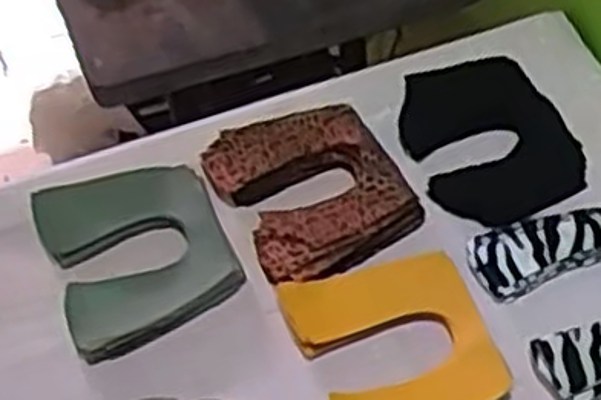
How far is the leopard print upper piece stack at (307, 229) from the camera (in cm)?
82.4
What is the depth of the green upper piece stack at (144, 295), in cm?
80.0
